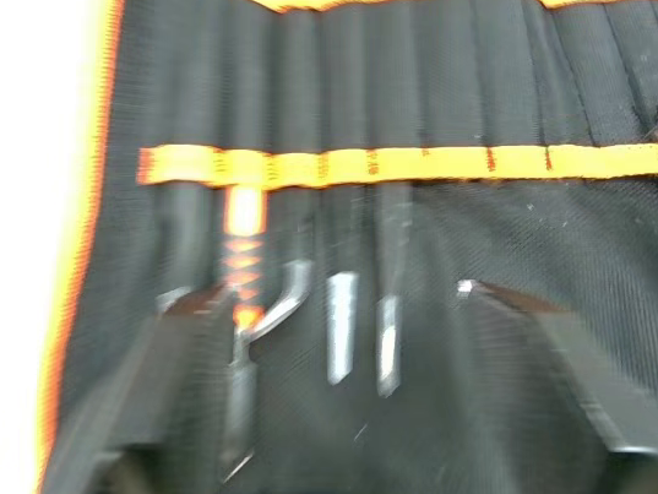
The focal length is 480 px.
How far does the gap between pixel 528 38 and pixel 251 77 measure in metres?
0.094

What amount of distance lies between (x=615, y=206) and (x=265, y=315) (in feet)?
0.360

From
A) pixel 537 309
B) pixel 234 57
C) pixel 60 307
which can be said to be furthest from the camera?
pixel 234 57

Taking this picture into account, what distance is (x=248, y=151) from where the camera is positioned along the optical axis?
0.483 feet

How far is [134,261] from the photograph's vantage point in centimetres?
13.1

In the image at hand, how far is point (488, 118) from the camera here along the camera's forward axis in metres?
0.154

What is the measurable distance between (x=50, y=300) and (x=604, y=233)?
6.04 inches

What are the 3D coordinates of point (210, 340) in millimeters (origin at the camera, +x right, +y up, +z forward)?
(-20, -15, 79)

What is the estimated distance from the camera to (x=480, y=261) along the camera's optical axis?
14.1 cm

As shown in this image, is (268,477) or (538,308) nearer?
(538,308)

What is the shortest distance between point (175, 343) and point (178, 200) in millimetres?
75

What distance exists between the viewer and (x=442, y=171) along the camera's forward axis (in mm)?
147

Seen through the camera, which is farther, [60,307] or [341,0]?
[341,0]

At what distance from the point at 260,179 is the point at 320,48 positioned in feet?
0.182

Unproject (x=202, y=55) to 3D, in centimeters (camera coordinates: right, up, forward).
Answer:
(-4.1, 6.2, 15.4)

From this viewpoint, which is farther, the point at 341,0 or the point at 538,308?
the point at 341,0

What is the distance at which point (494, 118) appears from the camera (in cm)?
15.5

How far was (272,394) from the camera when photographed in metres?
0.127

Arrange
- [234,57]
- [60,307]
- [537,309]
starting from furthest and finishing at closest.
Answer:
[234,57]
[60,307]
[537,309]

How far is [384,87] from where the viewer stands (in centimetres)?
15.8

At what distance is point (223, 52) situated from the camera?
0.157 m

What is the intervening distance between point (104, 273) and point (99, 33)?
7.7cm

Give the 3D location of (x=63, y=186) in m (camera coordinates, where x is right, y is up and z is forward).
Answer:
(-0.072, 0.016, 0.127)
